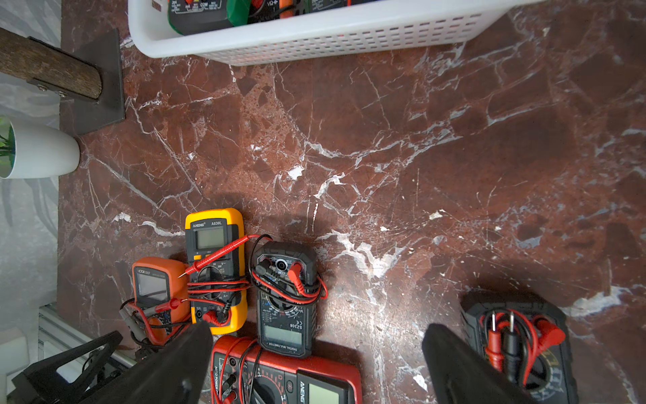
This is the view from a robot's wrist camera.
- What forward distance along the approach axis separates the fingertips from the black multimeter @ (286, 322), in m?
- 0.105 m
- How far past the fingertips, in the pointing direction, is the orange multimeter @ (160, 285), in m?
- 0.164 m
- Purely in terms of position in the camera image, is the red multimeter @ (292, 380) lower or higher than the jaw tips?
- lower
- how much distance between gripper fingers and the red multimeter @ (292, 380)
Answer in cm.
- 20.5 cm
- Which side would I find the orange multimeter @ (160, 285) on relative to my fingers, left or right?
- left
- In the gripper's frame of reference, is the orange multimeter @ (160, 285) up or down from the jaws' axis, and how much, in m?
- down 0.142 m
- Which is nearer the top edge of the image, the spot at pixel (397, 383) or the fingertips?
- the fingertips
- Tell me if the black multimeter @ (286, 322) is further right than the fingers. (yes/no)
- no
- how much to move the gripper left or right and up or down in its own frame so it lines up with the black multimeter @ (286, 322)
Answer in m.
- left 0.034 m, then down 0.131 m
